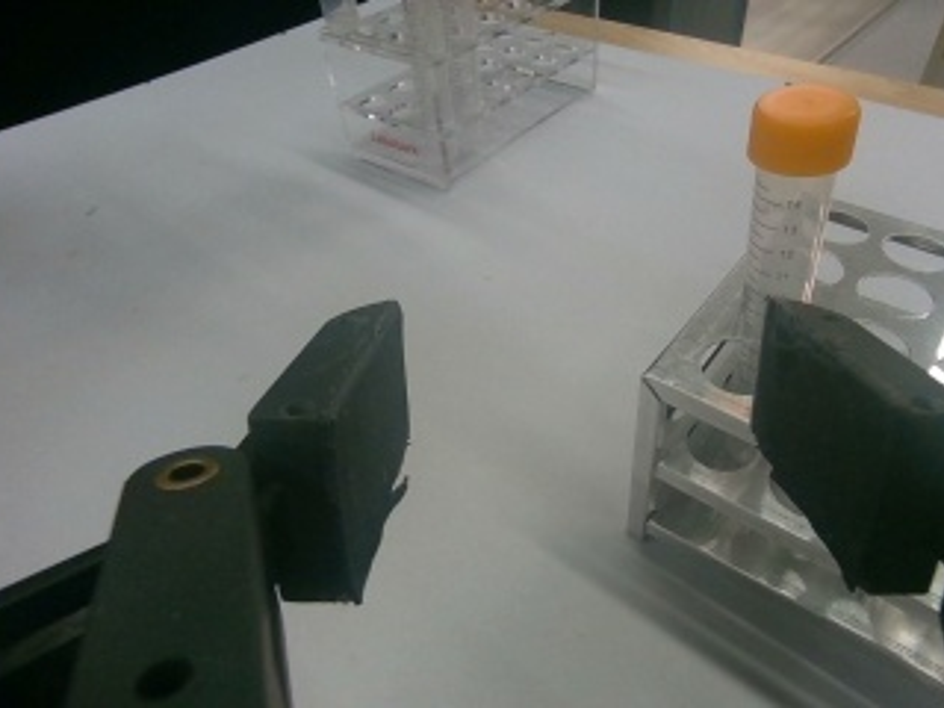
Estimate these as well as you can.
the orange cap broader than 40 mm
Yes or no? no
